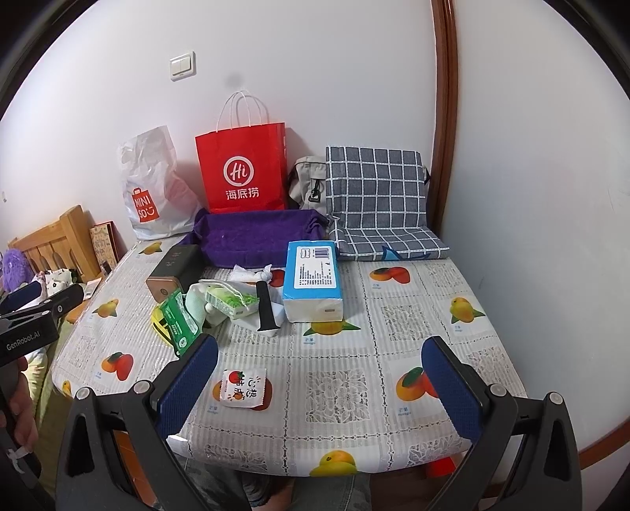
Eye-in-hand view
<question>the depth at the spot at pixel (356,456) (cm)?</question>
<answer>Looks like 21.5 cm.</answer>
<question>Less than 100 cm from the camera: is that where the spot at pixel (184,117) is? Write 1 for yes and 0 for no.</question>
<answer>1</answer>
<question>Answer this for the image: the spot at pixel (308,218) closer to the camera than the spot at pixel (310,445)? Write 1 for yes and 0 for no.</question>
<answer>0</answer>
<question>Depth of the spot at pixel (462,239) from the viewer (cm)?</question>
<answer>Looks like 64.7 cm.</answer>
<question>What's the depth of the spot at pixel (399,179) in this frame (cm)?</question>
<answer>Maybe 58.1 cm.</answer>
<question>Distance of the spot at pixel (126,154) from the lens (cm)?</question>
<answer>It's about 43.7 cm away.</answer>
